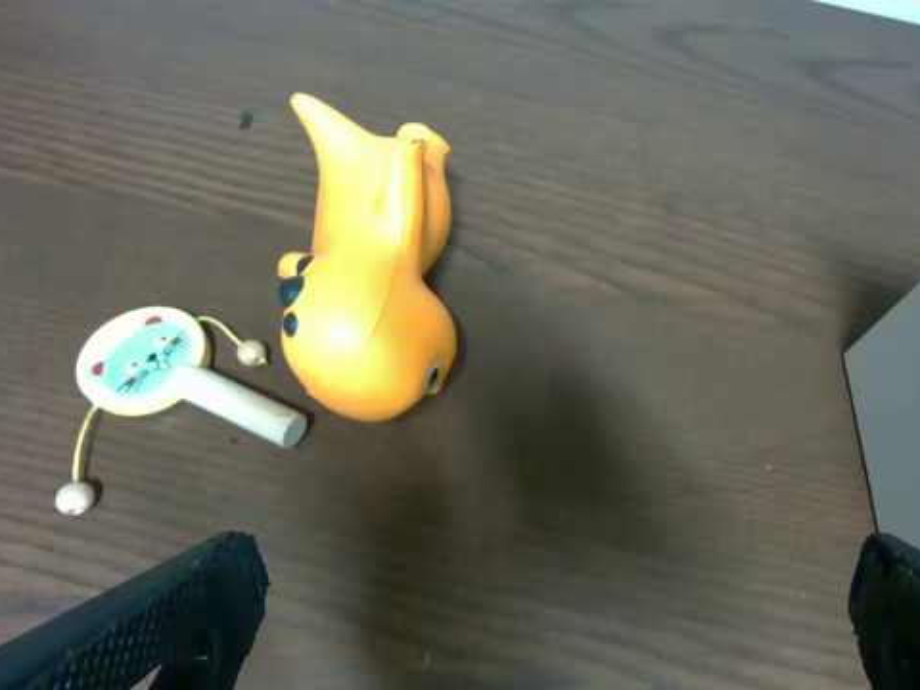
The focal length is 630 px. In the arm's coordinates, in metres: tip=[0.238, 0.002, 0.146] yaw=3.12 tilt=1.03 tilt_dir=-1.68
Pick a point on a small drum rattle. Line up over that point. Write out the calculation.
Small drum rattle: pixel (146, 355)
Going straight down, the gripper lands at: (477, 667)
Error right in the picture ≈ -0.149 m
Error up in the picture ≈ 0.113 m
Picture right, in the arm's axes = (cos(yaw), sin(yaw)) = (cos(3.12), sin(3.12)) = (-1.000, 0.022)
Picture up, in the arm's axes = (-sin(yaw), cos(yaw)) = (-0.022, -1.000)
Move = error right × picture right + error up × picture up = -0.149 × (-1.000, 0.022) + 0.113 × (-0.022, -1.000) = (0.147, -0.116) m
New position = tip + move = (0.238, 0.002) + (0.147, -0.116) = (0.385, -0.114) m
Length of the move = √(0.147² + (-0.116)²) = 0.187 m
Lined up already (within 0.02 m)? 0.187 ≥ 0.02, so no
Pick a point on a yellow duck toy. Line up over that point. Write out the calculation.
Yellow duck toy: pixel (367, 334)
Going straight down, the gripper lands at: (477, 667)
Error right in the picture ≈ -0.051 m
Error up in the picture ≈ 0.100 m
Picture right, in the arm's axes = (cos(yaw), sin(yaw)) = (cos(3.12), sin(3.12)) = (-1.000, 0.022)
Picture up, in the arm's axes = (-sin(yaw), cos(yaw)) = (-0.022, -1.000)
Move = error right × picture right + error up × picture up = -0.051 × (-1.000, 0.022) + 0.100 × (-0.022, -1.000) = (0.049, -0.101) m
New position = tip + move = (0.238, 0.002) + (0.049, -0.101) = (0.287, -0.099) m
Length of the move = √(0.049² + (-0.101)²) = 0.112 m
Lined up already (within 0.02 m)? 0.112 ≥ 0.02, so no
